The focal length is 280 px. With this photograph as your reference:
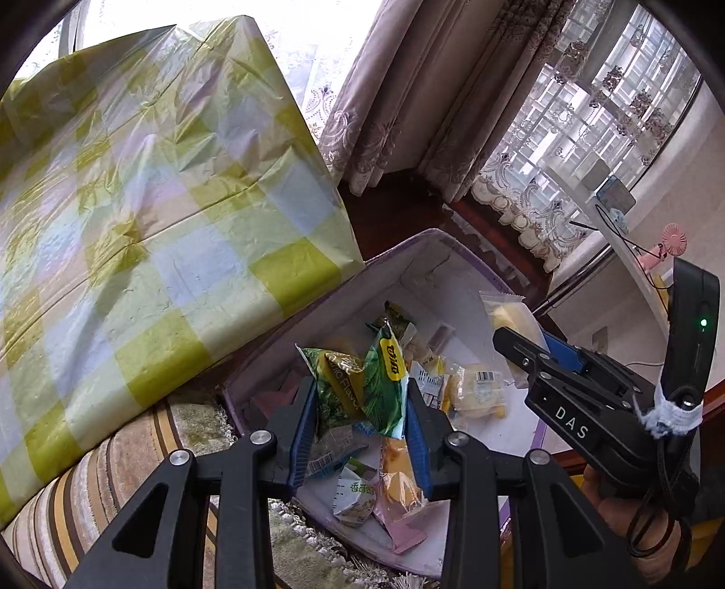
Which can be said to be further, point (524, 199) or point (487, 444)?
point (524, 199)

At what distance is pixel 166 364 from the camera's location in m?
0.135

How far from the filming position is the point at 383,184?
147.7 centimetres

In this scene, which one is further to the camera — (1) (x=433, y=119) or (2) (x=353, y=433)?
(1) (x=433, y=119)

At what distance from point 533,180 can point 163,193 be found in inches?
63.25

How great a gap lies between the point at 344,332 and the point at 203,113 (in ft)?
1.020

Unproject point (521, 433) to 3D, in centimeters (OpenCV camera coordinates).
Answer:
(18.9, 13.8, 25.9)

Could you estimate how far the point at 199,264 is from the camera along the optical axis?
6.88 inches

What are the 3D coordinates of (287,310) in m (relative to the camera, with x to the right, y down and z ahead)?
(-0.048, -0.002, 0.188)

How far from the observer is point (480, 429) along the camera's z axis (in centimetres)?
33.3

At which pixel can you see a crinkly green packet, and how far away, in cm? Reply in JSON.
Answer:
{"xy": [367, 390], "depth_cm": 11.2}

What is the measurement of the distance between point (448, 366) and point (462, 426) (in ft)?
0.267

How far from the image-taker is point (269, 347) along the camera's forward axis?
0.662 ft

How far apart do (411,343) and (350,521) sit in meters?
0.221

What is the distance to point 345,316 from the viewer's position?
13.05 inches

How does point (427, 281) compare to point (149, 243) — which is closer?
point (149, 243)

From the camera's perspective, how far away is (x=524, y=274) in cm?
152.7

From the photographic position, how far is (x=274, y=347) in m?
0.209
